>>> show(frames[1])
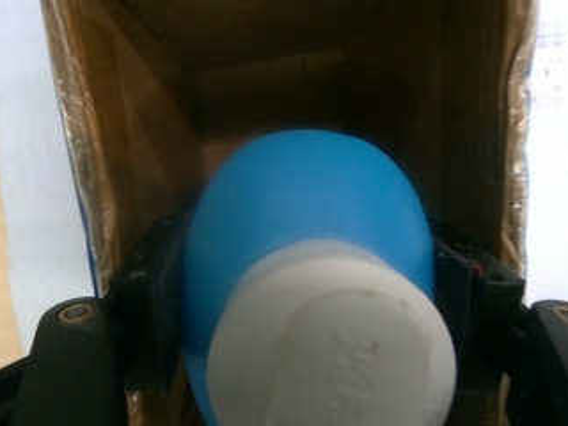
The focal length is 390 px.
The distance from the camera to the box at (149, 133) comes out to 5.0 inches.
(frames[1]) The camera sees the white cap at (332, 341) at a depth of 2.2 inches.
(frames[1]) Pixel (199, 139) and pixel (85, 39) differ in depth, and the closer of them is pixel (85, 39).
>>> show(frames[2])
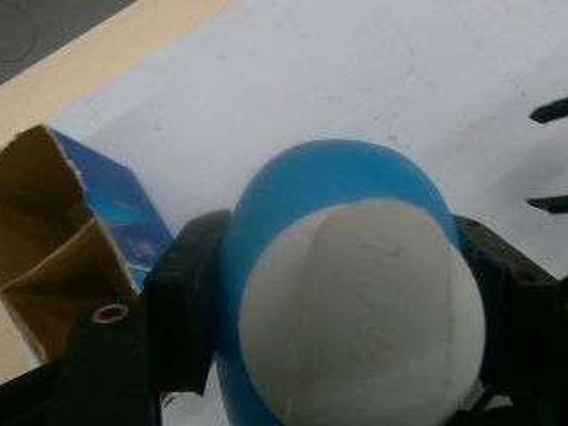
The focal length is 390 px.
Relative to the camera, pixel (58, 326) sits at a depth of 13.4 inches.
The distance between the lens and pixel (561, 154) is 17.6 inches.
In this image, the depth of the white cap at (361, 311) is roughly 2.3 inches.
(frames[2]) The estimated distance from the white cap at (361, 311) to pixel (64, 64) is 23.0 inches.
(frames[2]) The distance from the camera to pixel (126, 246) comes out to 12.9 inches.
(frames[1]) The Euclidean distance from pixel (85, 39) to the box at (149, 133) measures 1.8 inches.
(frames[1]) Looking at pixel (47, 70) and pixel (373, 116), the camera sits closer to pixel (373, 116).
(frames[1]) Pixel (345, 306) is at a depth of 2.2 inches.
